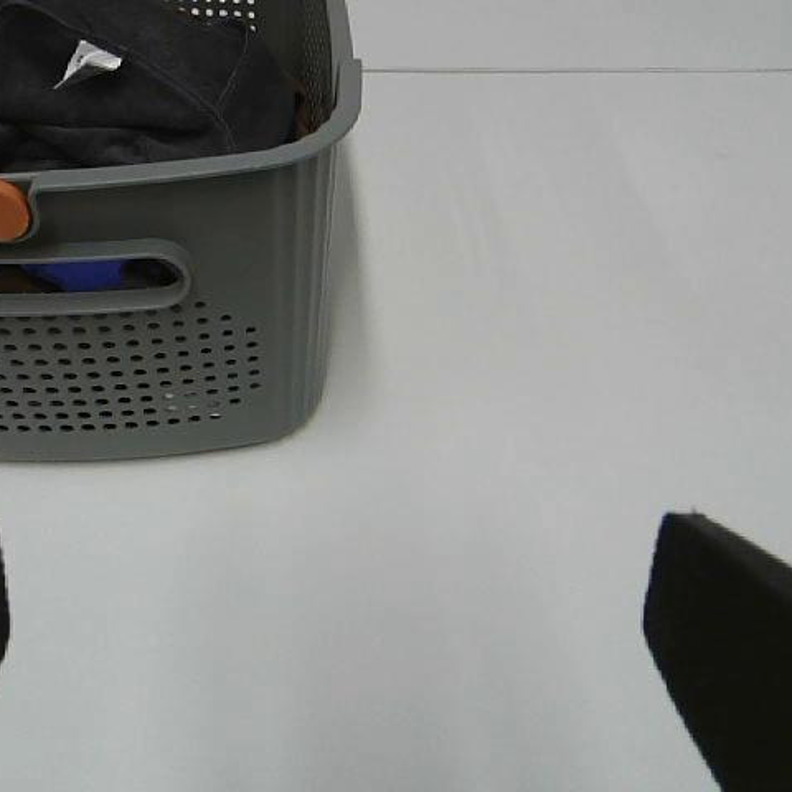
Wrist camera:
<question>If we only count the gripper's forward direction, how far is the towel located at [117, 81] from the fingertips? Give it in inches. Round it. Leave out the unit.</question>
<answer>15</answer>
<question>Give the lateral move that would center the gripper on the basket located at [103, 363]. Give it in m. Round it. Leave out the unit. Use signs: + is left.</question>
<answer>+0.10</answer>
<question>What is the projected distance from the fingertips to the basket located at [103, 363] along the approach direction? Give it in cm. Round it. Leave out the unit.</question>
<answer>24</answer>
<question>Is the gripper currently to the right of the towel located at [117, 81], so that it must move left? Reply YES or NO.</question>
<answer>YES.</answer>
